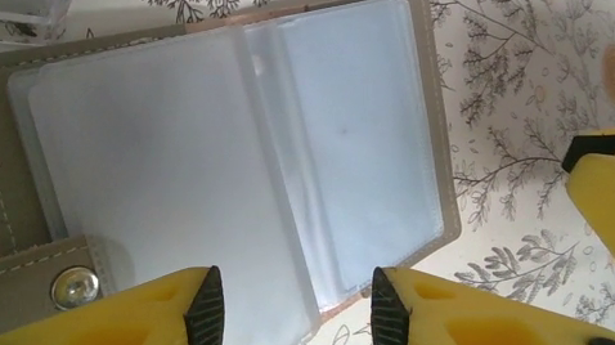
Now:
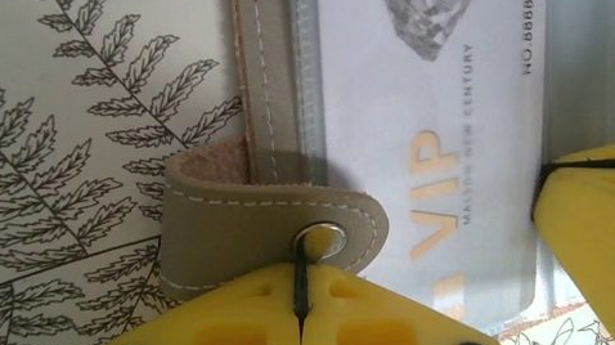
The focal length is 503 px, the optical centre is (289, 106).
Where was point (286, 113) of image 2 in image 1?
[57, 196]
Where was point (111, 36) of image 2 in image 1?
out of view
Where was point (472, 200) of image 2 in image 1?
[223, 241]
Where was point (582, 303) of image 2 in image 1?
[352, 311]
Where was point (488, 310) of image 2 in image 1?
[252, 326]
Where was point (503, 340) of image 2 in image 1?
out of view
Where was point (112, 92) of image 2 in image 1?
out of view
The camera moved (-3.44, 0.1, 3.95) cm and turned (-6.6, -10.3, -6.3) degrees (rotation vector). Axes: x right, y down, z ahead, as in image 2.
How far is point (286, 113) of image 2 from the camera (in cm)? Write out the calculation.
Same point in image 1: (57, 196)
Lens distortion: small
Without the rotation = (57, 196) rotated by (6.6, 10.3, 6.3) degrees = (156, 114)
Shift in x = 156 - 286 = -130 px
Pixels from centre = 156 - 289 = -133 px
Depth = (focal length * move right - pixels from centre * move ahead) / shift = (503 * (-3.44) - (-133) * 3.95) / (-130) = (-1730.32 - (-525.35)) / (-130) = -1204.97 / (-130) = 9.3 cm
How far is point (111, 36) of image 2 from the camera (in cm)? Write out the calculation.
Same point in image 1: out of view, so can't triangulate
Estimated depth: about 7.9 cm
